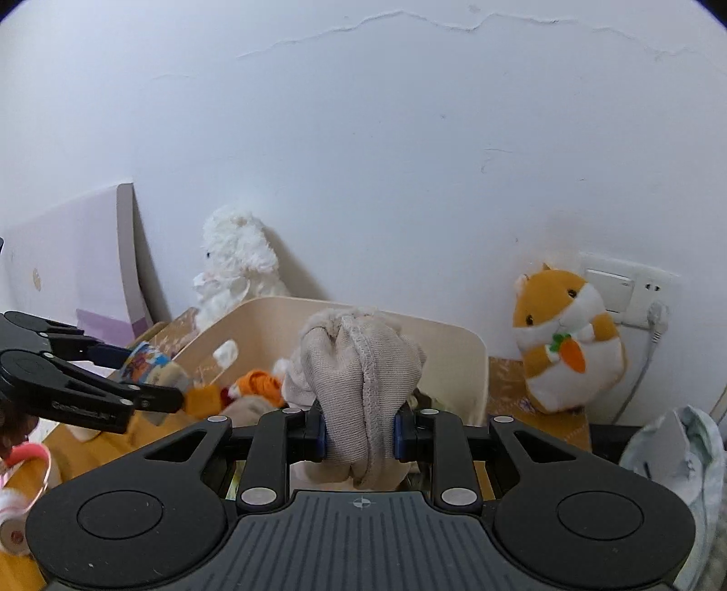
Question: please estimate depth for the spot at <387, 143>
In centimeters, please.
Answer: 37.2 cm

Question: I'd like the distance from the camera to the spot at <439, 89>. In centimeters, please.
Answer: 31.6 cm

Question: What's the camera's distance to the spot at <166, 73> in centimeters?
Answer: 38.9 cm

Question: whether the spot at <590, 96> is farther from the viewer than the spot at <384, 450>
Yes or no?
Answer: yes

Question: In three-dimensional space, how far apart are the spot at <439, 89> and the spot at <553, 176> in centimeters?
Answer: 16.3 cm

